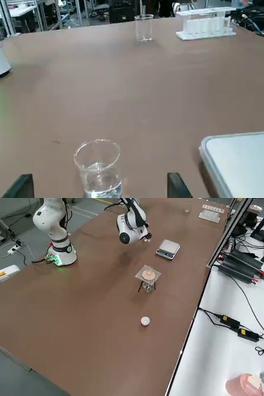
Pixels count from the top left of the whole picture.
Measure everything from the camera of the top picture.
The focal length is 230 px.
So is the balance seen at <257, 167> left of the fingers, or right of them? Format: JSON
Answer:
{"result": "right"}
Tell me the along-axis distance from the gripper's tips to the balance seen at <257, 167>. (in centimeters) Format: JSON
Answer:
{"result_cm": 12.6}
